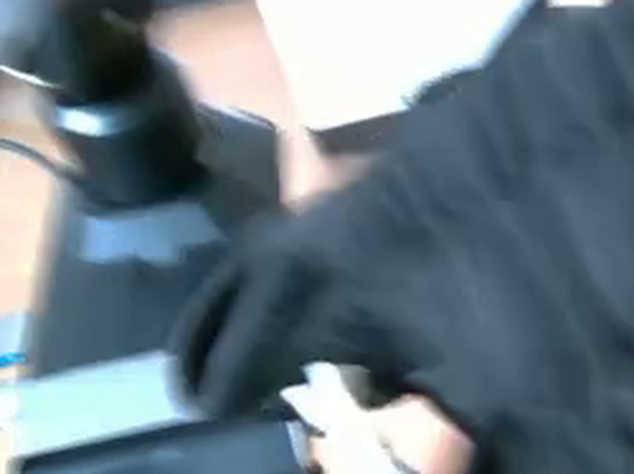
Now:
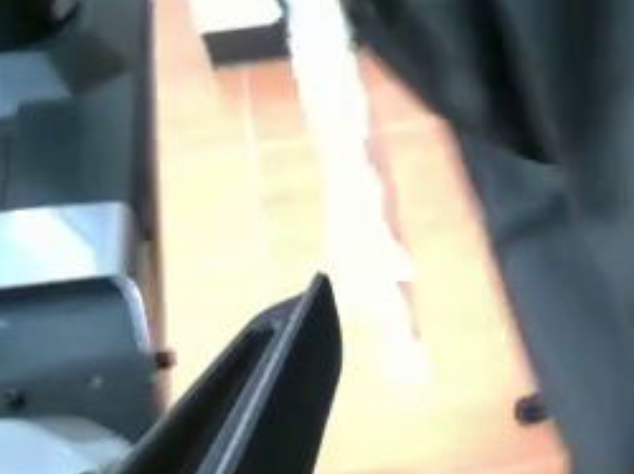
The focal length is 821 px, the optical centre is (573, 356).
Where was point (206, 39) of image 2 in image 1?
[313, 135]
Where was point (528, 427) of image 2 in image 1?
out of view
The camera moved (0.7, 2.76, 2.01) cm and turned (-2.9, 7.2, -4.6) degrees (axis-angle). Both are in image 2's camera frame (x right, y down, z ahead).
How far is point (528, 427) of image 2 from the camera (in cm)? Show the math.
In image 1: out of view, so can't triangulate
Depth by eye ~ 136.7 cm
